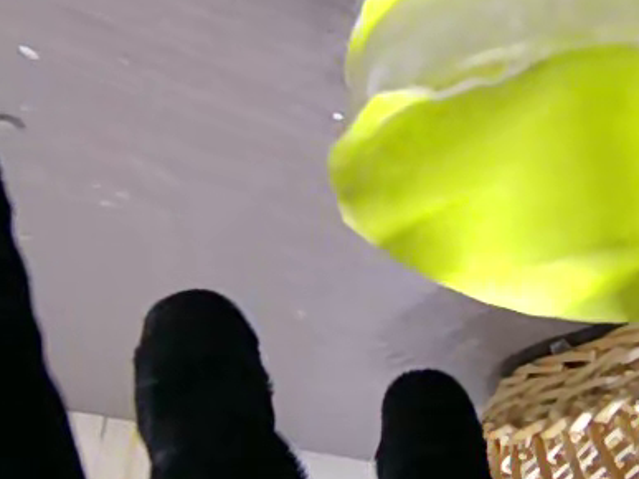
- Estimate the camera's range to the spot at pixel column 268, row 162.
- 9.3 inches
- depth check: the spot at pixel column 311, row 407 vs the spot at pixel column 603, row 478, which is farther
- the spot at pixel column 311, row 407
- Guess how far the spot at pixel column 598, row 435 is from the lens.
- 11.1 inches
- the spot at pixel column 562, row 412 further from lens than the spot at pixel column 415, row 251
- yes
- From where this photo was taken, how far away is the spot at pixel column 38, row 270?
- 13.2 inches
